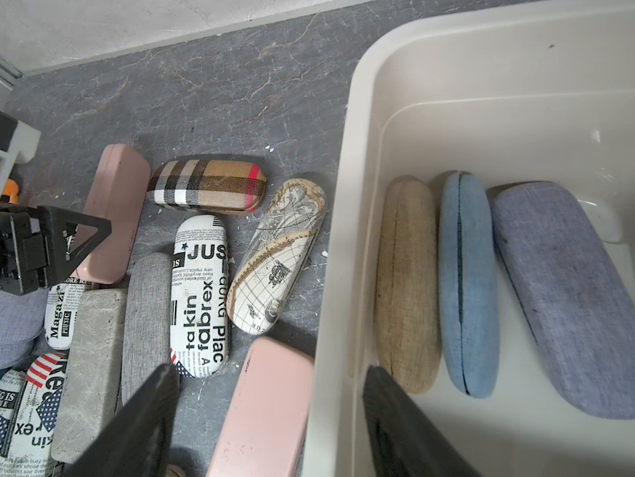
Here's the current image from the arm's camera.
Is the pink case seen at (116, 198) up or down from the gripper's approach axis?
Down.

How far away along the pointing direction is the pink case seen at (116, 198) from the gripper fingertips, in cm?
27.3 centimeters.

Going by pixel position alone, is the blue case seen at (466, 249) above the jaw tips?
Yes.

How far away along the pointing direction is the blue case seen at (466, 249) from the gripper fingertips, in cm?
12.4 centimeters.

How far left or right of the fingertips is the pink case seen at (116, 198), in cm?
19.5 centimeters left.

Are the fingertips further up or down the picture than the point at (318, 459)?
Up.

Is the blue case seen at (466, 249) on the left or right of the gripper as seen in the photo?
Right.

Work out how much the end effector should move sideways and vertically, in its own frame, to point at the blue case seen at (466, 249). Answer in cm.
14.0 centimeters right; 3.8 centimeters down.

